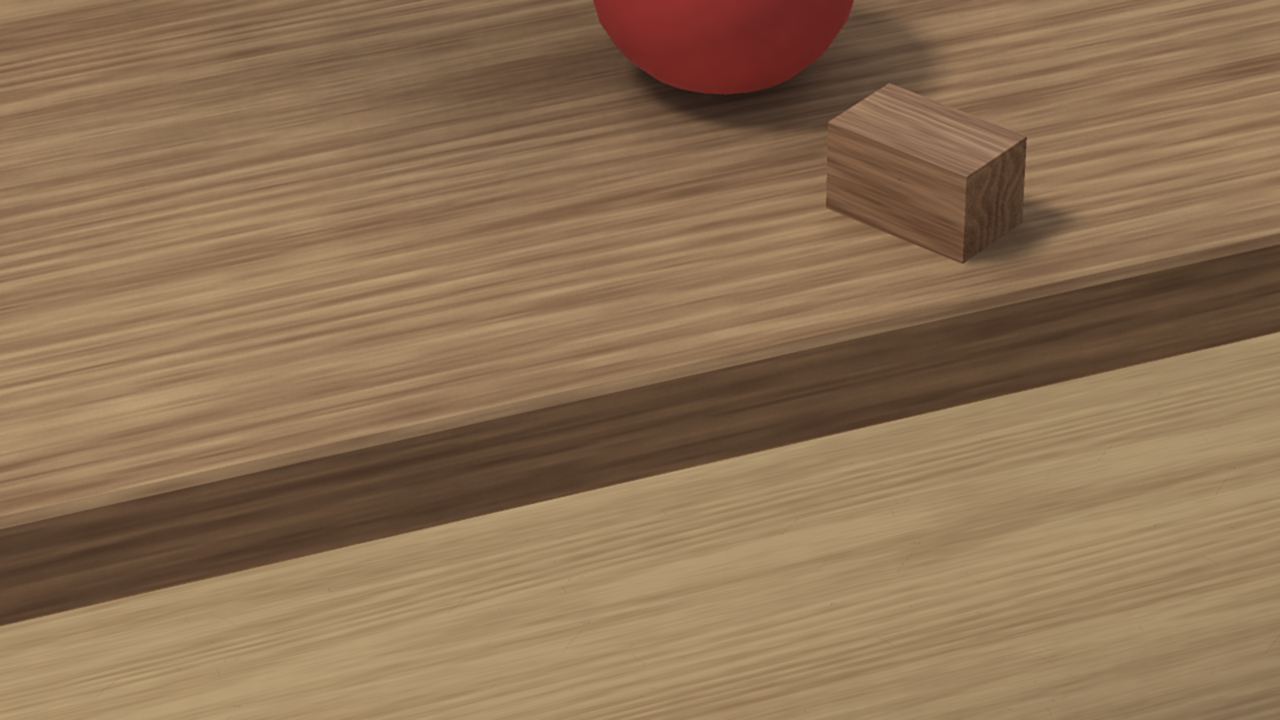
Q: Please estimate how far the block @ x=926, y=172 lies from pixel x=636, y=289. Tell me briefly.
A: About 77mm.
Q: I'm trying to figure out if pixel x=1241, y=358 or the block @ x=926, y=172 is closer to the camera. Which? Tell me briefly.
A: That would be the block @ x=926, y=172.
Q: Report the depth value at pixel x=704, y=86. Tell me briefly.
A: Somewhere near 1126mm.
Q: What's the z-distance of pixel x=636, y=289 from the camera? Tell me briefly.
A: Approximately 1064mm.
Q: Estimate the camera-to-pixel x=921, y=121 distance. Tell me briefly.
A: That's 1082mm.
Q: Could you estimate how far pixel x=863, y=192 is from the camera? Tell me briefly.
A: About 1085mm from the camera.
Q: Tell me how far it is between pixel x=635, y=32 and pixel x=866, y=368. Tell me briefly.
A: Straight line: 120mm.
